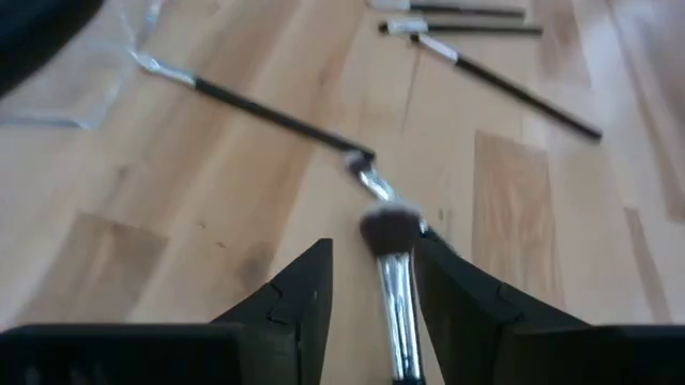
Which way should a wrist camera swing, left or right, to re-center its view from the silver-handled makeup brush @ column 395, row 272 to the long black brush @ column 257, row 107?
left
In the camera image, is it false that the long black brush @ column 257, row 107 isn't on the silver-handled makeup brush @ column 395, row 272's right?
no
